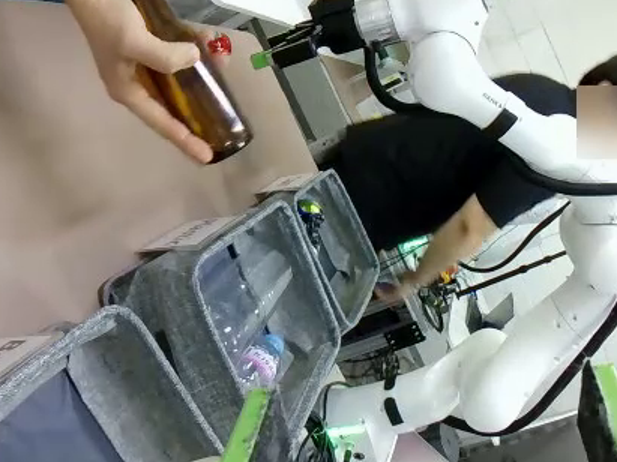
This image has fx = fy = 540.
Tell me how much more distant the spot at 502,0 is than the spot at 143,345. Use mm. Just the number.
2765

Estimate how far the spot at 162,447 lies from the spot at 479,317 in the physical scene. Use mm. Just the number.
2365

What's the distance to the spot at 56,191 from the camera position? Use mm. Just the number.
504

From the camera, how far is the spot at 479,317? Use mm. Just the number.
2608

What's the depth to the spot at 162,447? Use mm. Just the number.
474

Farther one, the spot at 104,113 or the spot at 84,395?
spot at 104,113

Determine the distance from the spot at 104,113 to the spot at 502,0. Use mm. Just the number.
3298

